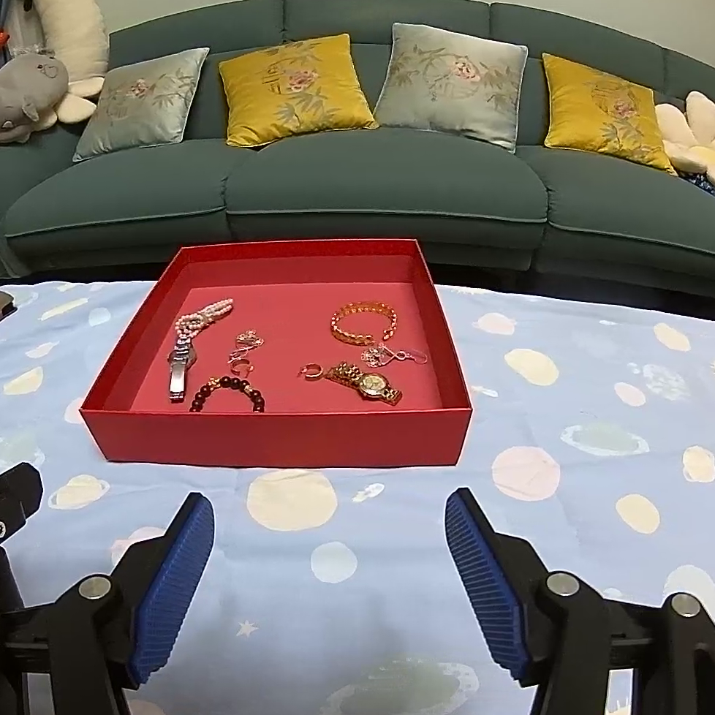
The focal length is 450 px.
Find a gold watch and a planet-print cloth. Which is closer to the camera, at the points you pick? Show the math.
Gold watch: pixel (368, 383), depth ~ 32.6 cm
Planet-print cloth: pixel (332, 703), depth ~ 16.8 cm
Compare the depths: 16.8 < 32.6
Closer: planet-print cloth
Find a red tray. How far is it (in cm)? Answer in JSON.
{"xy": [287, 287], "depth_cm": 45.0}
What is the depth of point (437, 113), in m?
1.074
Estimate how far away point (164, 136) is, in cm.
113.7
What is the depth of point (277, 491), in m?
0.266
